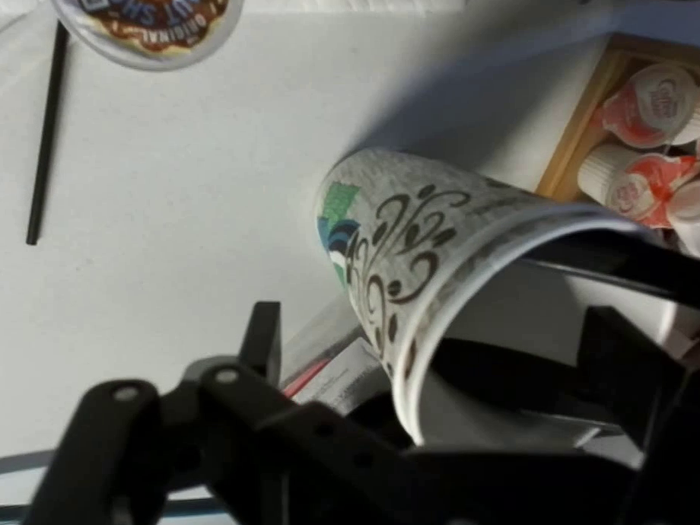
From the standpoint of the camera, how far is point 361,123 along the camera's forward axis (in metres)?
0.238

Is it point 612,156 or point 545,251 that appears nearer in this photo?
point 545,251

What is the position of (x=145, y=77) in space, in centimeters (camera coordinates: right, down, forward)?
(-7.4, -6.6, 19.8)

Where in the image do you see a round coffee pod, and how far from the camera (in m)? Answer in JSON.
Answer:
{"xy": [150, 18], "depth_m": 0.148}

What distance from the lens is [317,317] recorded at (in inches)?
11.03

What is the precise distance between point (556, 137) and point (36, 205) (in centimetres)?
23.5

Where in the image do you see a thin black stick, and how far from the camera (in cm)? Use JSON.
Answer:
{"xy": [46, 132], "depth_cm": 19.4}

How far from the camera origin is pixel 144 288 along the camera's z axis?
23.9 centimetres

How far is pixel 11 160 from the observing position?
0.195 m

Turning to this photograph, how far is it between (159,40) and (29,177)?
3.44 inches

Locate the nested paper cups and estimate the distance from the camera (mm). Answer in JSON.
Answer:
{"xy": [389, 238], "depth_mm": 176}

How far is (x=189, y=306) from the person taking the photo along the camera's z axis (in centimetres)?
25.2

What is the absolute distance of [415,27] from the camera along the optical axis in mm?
225

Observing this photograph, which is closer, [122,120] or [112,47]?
[112,47]

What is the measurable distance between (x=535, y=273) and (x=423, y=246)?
2.71 inches

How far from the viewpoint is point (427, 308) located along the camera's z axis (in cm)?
14.1

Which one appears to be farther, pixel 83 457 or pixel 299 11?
pixel 299 11

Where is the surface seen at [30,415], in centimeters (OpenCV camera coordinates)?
(-14.6, 7.0, 25.0)

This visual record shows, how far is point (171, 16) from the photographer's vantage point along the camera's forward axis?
0.149m

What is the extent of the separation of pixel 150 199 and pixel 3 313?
76 millimetres
